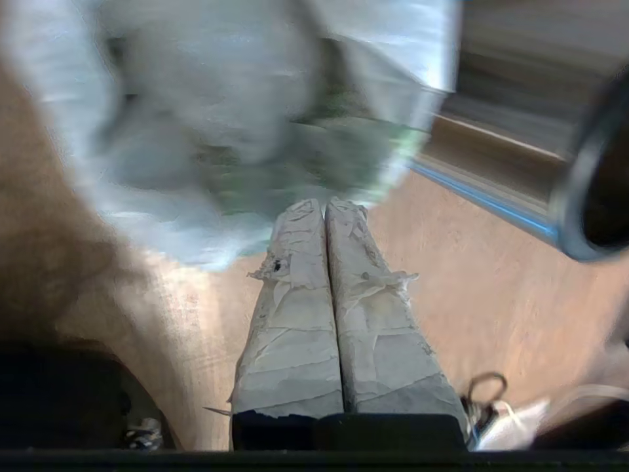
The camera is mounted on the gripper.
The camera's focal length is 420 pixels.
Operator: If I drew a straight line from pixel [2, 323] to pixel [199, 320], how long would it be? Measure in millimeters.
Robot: About 256 millimeters.
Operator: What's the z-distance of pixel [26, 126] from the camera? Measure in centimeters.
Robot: About 42.4 centimeters.
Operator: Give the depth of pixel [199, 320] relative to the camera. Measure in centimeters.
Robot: About 64.2 centimeters.
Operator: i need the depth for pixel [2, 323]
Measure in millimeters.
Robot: About 511 millimeters.
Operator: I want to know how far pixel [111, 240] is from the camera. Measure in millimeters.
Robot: About 522 millimeters.
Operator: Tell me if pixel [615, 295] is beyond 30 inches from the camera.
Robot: Yes.
